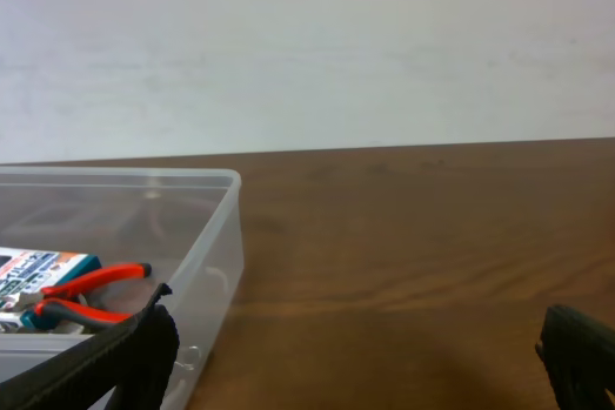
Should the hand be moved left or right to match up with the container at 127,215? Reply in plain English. To grasp the container at 127,215, the jaws have to slide left.
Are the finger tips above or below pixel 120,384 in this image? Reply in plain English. The finger tips appear above pixel 120,384 in the image.
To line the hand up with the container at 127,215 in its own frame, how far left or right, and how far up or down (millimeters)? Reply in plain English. The in-plane displacement from the gripper axis to the container at 127,215 amounts to 228 mm to the left and 102 mm down.
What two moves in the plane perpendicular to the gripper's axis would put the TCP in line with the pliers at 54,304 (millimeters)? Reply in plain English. Aligning the claw with the pliers at 54,304 in the gripper frame takes 235 mm to the left and 127 mm down.
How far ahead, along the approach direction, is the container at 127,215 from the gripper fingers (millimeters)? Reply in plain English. The approach depth from the fingertips to the container at 127,215 is about 261 mm.
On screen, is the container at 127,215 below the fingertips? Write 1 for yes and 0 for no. 0.
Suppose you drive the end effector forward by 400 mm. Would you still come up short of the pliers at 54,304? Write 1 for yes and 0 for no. 0
